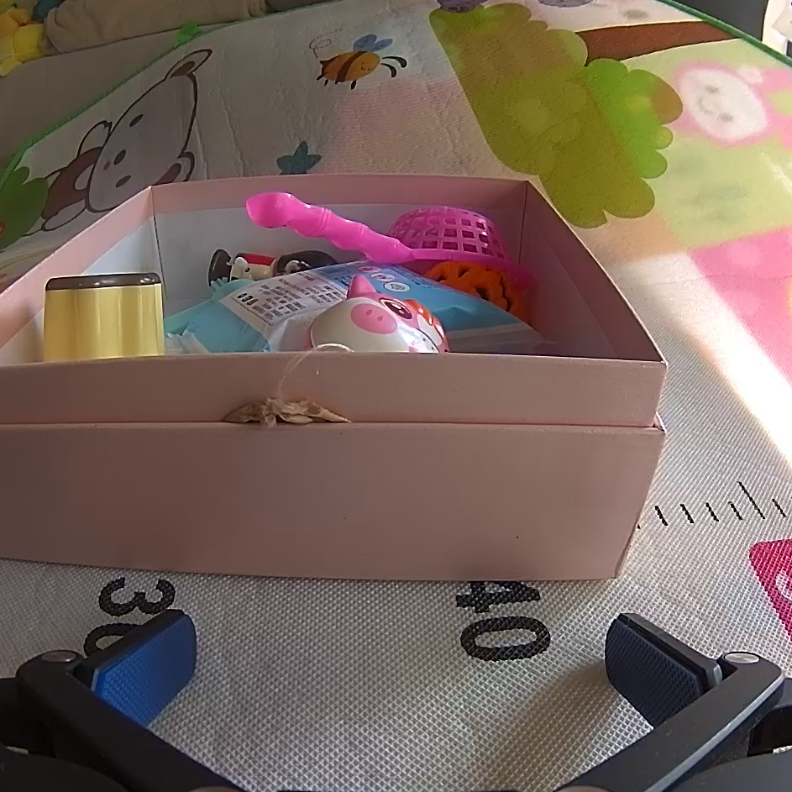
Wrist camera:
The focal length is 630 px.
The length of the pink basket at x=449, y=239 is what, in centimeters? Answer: Approximately 5cm.
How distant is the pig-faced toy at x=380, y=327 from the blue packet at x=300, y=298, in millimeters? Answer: Around 59mm.
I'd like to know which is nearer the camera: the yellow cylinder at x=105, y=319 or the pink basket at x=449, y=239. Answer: It looks like the yellow cylinder is nearer.
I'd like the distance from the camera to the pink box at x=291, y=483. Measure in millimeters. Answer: Somewhere near 149mm.
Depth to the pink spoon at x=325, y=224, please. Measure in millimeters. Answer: Roughly 195mm from the viewpoint.
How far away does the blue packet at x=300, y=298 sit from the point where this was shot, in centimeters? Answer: It's 21cm away.
